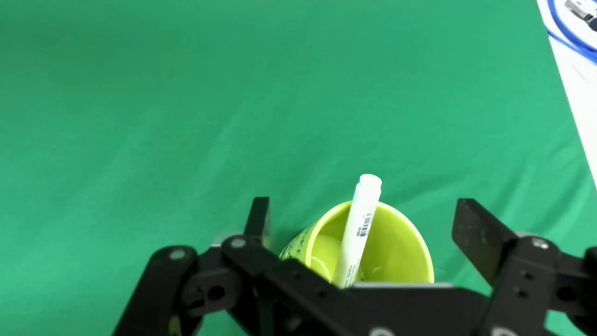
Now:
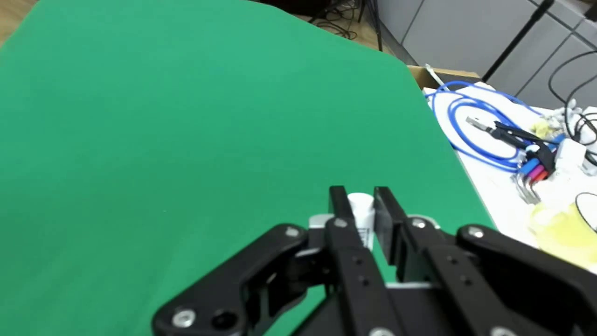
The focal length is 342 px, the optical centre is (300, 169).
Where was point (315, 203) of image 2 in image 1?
[396, 53]
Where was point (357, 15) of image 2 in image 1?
out of view
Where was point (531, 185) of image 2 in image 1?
out of view
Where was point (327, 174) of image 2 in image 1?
[410, 28]
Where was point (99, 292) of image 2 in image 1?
[197, 89]
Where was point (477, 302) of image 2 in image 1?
on the gripper
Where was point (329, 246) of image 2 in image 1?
on the gripper
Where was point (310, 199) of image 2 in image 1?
[391, 48]
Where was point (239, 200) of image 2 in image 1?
[322, 35]
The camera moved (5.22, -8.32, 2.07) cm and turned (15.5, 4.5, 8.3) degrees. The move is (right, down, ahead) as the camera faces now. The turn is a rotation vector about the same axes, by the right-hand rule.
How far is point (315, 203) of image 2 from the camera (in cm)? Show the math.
In image 1: (396, 53)
Lens distortion: small
Corrected for the turn = (396, 53) rotated by (-15.5, -4.5, -8.3) degrees = (353, 141)
Disparity in y = 141 - 203 = -62 px
Pixels from centre = 141 - 169 = -28 px
Depth = (focal length * move down - pixels from centre * move ahead) / disparity = (342 * (-8.32) - (-28) * 2.07) / (-62) = (-2845.44 - (-57.96)) / (-62) = -2787.48 / (-62) = 45.0 cm
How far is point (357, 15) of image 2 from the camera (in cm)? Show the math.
In image 1: out of view, so can't triangulate
Estimated depth ≈ 259.3 cm
